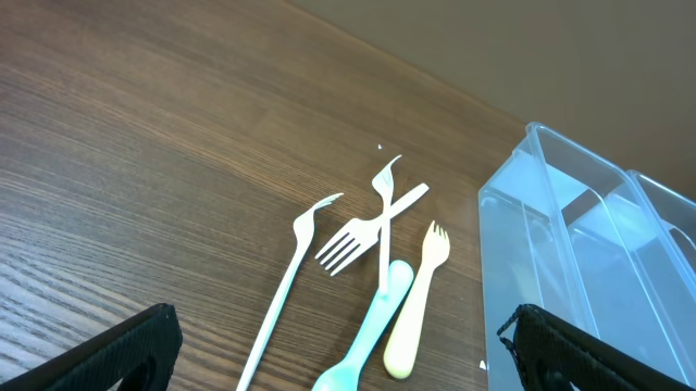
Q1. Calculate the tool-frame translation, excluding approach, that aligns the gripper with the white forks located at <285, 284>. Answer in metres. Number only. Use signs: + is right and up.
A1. -0.042, -0.087

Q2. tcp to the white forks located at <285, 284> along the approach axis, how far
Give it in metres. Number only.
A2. 0.119

